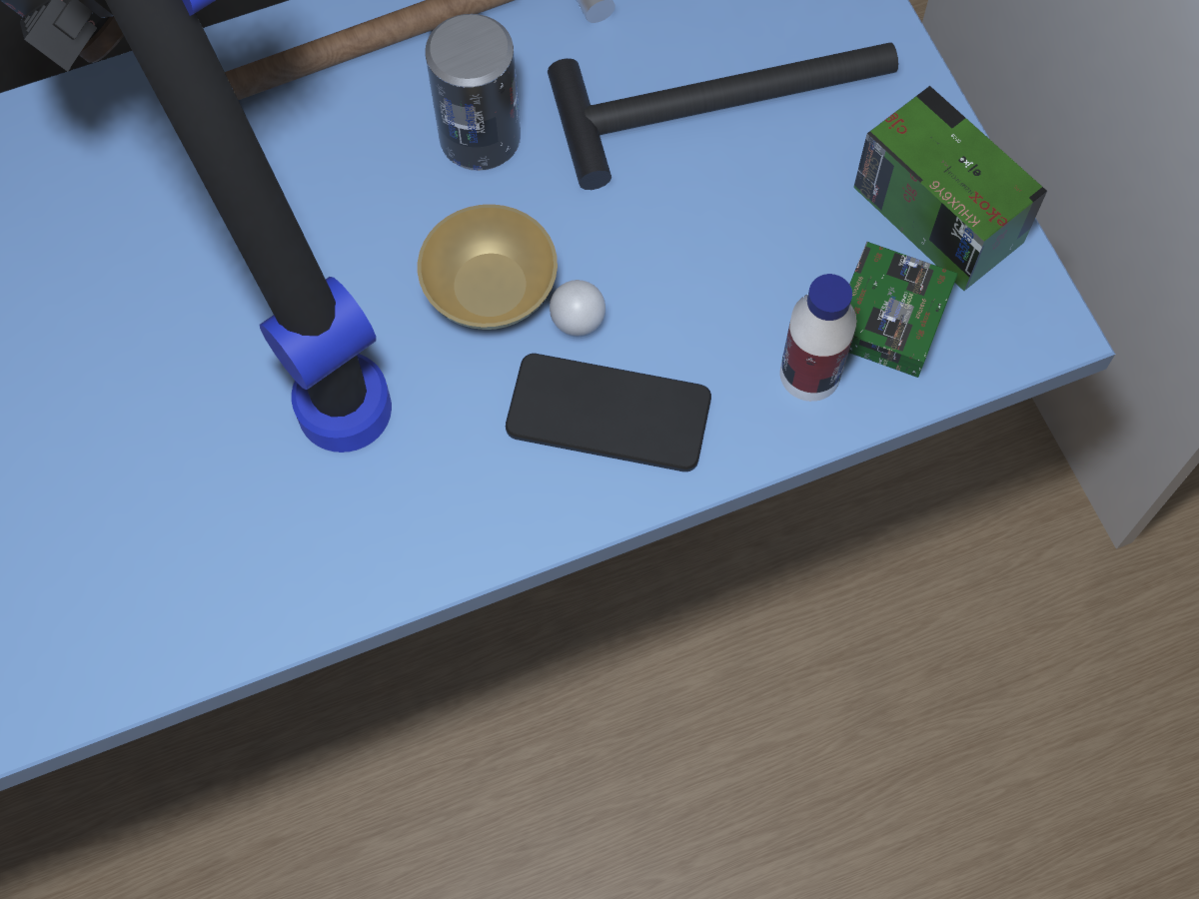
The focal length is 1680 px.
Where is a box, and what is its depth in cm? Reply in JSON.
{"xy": [947, 187], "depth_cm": 125.6}
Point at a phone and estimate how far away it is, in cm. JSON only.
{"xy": [608, 412], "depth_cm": 126.1}
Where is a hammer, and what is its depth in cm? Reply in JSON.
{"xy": [693, 99], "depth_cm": 135.2}
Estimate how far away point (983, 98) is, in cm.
178.5
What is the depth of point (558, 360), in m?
1.278
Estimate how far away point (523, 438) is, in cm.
125.5
